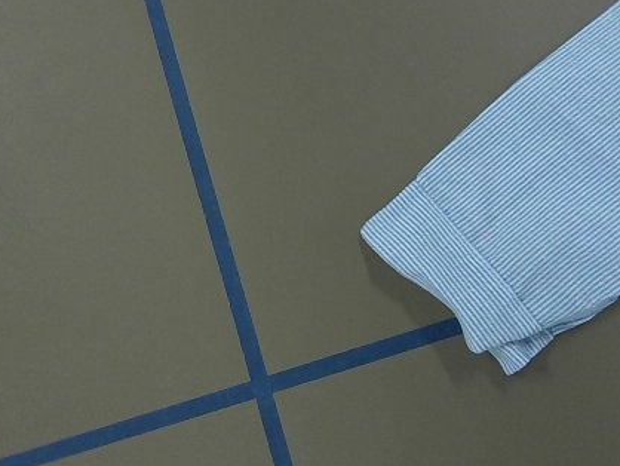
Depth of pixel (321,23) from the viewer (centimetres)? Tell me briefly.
Depth: 41.1 cm.
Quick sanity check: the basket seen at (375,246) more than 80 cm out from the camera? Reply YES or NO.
I can't find the basket in this picture.
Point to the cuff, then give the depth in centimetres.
(467,273), 37.6 cm
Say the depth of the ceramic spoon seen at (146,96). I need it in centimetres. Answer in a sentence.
The camera can't see the ceramic spoon from here.
